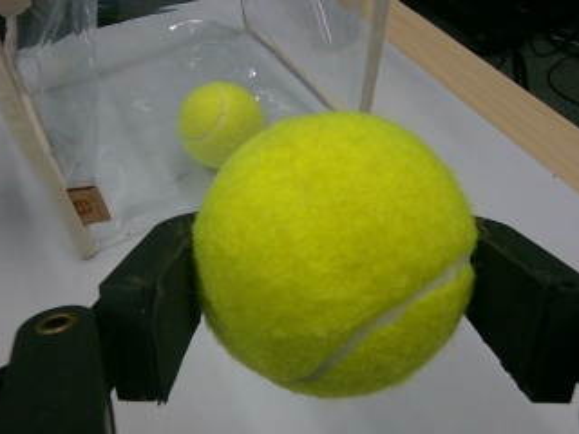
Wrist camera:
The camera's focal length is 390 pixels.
The surface at (x=120, y=80) or the surface at (x=375, y=239), which one's closer?
surface at (x=375, y=239)
Tell which is farther away: the surface at (x=176, y=187) or the surface at (x=250, y=160).
surface at (x=176, y=187)
For my depth test, please say which of the surface at (x=576, y=192) and the ball near (x=333, y=252) is the farther object.
surface at (x=576, y=192)
From the camera, how far is the surface at (x=67, y=243), in inches?
11.3
What is the depth value of the surface at (x=252, y=248), in inches?
2.9
What's the straight distance from the ball near (x=333, y=252) over to the surface at (x=375, y=239), in inches?
0.3
